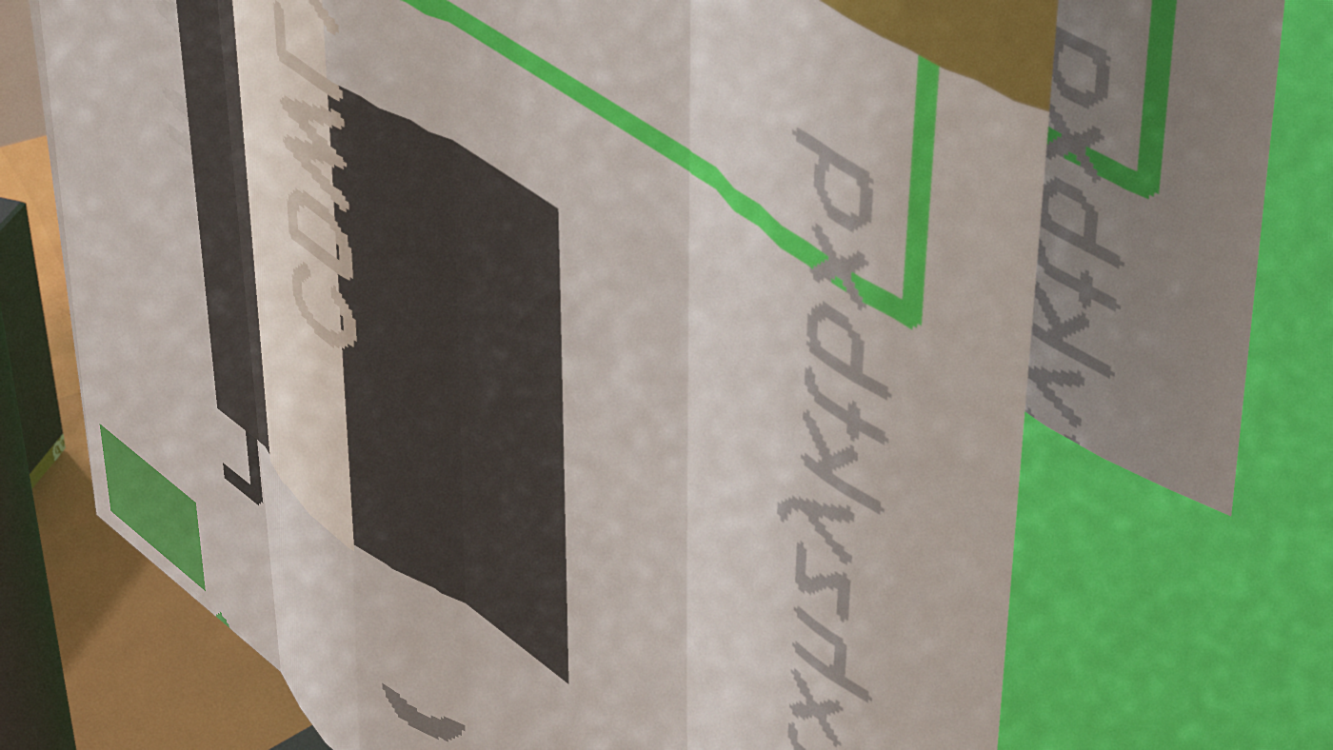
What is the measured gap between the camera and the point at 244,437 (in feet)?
1.433

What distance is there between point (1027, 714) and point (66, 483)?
0.885 feet

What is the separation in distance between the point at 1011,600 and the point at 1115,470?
0.054 meters

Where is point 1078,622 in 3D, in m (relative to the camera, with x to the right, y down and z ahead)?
(0.078, 0.047, 0.608)

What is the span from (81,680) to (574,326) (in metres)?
0.398

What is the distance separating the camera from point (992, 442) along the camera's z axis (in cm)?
30.8

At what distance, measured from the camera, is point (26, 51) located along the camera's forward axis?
2187 mm

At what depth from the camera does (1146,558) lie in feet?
1.907

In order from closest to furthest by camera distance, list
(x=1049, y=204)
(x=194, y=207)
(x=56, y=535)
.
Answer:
(x=1049, y=204)
(x=194, y=207)
(x=56, y=535)

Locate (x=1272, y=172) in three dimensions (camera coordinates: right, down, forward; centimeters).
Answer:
(9.7, -3.2, 51.3)

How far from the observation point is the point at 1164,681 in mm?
591

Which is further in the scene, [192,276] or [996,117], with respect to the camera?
[192,276]

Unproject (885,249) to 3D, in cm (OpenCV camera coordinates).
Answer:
(2.1, -1.2, 30.6)

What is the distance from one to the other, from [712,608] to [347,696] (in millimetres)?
91

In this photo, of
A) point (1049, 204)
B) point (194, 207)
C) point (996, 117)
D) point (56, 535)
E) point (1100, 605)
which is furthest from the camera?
point (56, 535)

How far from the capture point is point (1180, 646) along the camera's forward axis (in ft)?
1.913

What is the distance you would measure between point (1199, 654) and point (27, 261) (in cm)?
31.6

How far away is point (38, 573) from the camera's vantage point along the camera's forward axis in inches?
23.35

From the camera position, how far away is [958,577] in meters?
0.320

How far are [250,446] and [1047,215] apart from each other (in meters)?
0.140

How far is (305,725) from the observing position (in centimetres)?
71.9

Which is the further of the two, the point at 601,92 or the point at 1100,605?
the point at 1100,605
